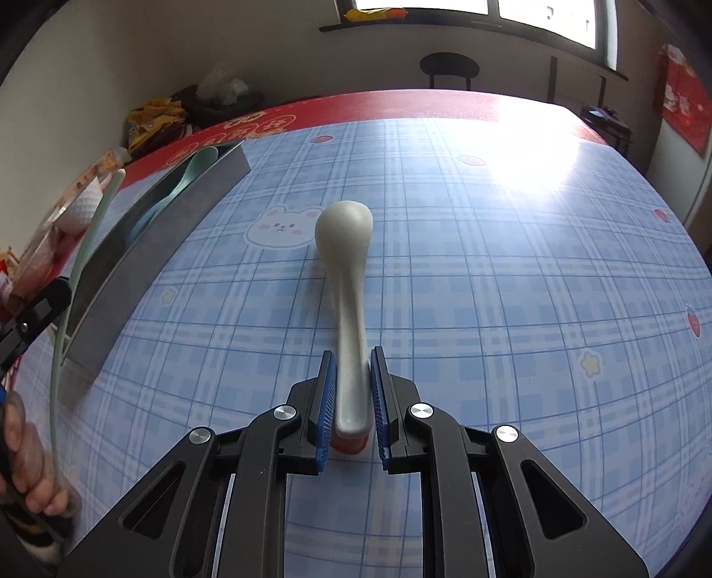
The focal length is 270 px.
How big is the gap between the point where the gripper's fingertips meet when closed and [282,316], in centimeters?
5.4

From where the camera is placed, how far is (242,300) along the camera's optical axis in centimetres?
16.7

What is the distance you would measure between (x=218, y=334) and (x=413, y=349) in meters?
0.12

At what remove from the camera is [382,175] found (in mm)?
226

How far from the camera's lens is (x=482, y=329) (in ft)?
0.43

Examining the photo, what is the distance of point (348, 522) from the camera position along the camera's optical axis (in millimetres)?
87

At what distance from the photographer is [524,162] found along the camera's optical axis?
0.22 metres

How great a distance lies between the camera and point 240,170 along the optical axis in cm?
26.6

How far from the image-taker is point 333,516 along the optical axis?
9.0cm

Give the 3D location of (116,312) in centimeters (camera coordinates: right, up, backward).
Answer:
(-19.1, -1.4, -16.3)

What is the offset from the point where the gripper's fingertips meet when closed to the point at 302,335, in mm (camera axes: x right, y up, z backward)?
(-27, 15, -17)

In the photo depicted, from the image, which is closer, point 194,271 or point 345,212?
point 345,212

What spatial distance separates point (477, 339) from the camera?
128mm

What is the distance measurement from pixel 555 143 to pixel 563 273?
257 millimetres

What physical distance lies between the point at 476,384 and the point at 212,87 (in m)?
1.27

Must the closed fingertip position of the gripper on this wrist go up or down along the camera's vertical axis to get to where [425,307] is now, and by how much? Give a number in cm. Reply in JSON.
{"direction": "up", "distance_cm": 3.0}

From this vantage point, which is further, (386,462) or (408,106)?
(408,106)

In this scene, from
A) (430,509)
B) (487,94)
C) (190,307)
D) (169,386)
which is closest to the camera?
(430,509)

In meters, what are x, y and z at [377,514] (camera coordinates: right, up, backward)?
(0.011, -0.092, -0.088)

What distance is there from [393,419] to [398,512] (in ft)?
0.18

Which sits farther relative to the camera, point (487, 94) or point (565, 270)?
point (487, 94)

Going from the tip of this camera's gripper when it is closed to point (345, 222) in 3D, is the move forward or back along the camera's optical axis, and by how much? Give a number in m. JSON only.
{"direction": "forward", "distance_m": 0.021}

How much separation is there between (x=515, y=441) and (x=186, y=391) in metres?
0.16

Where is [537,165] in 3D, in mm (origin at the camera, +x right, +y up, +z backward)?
(197, 138, -217)

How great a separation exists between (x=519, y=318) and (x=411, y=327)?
0.203 ft

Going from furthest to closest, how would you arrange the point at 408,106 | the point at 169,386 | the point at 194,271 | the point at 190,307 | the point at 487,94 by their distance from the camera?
the point at 487,94
the point at 408,106
the point at 194,271
the point at 190,307
the point at 169,386

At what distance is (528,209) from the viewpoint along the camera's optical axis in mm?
178
